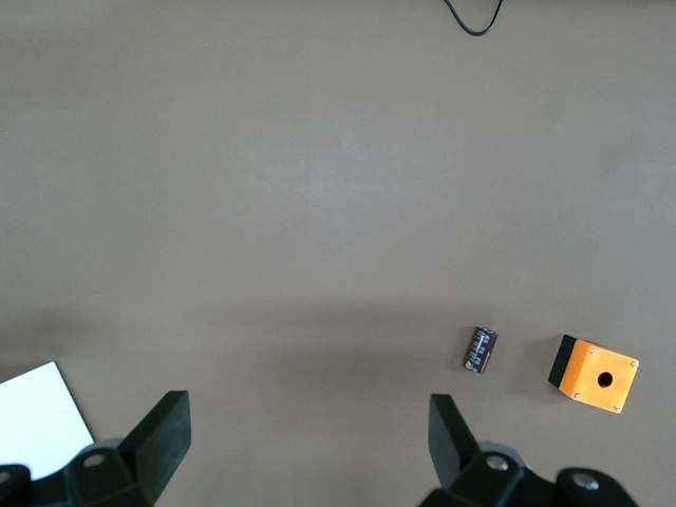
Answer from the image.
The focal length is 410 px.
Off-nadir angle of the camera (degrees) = 4
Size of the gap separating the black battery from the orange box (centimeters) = 10.4
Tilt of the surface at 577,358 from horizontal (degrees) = 90
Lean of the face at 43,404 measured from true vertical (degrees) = 1
